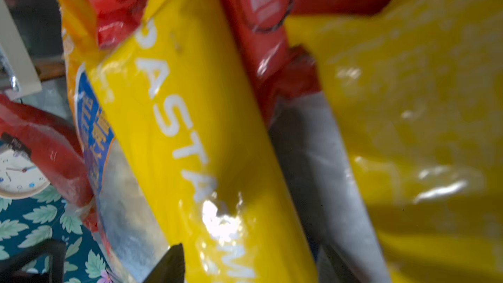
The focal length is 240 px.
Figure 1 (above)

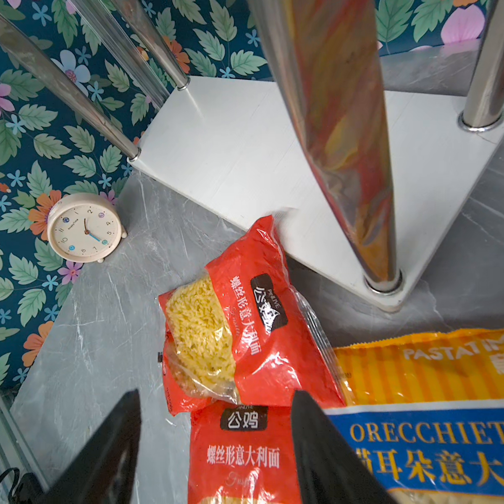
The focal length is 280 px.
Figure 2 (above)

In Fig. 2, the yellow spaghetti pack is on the right.
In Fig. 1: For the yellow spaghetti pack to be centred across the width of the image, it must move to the right.
